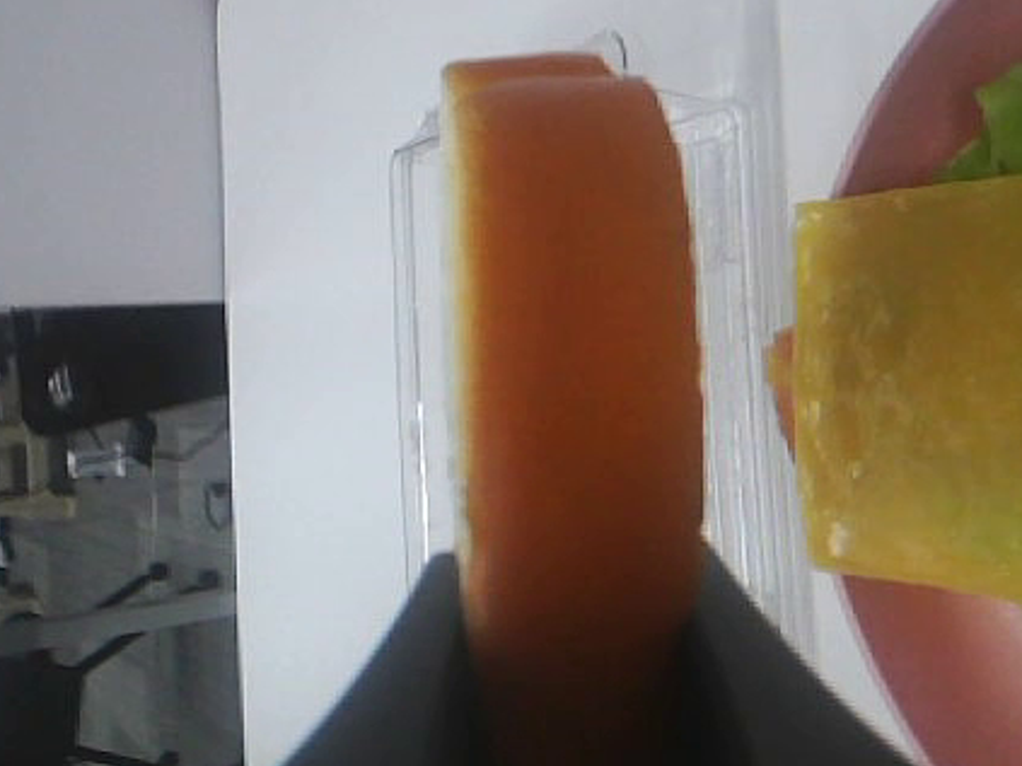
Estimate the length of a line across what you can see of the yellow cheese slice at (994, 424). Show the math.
Real span: about 7.7 cm
Endpoints: (982, 181), (1004, 596)
Apparent span = sqrt((1004 - 982)^2 + (596 - 181)^2) = 416 px
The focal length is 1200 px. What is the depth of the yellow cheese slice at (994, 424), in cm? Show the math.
Depth = focal length * real span / apparent span = 1200 * 7.7 / 416 = 22.2 cm
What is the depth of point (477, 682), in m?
0.095
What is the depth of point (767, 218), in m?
0.335
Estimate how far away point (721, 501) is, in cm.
34.9
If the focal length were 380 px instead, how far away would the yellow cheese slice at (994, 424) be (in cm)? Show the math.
Depth = focal length * real span / apparent span = 380 * 7.7 / 416 = 7.0 cm
